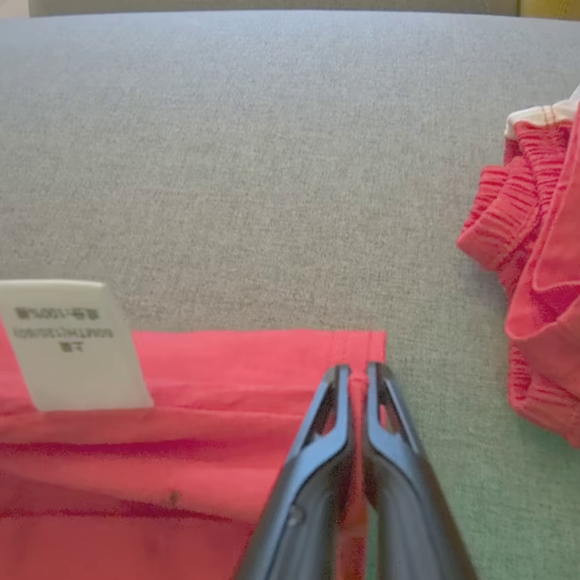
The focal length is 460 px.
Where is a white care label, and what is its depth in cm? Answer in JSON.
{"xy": [65, 322], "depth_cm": 9.2}
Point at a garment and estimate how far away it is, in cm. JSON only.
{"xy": [60, 521], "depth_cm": 14.4}
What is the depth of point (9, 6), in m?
1.25
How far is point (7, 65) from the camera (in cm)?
30.1
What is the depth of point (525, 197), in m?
0.17
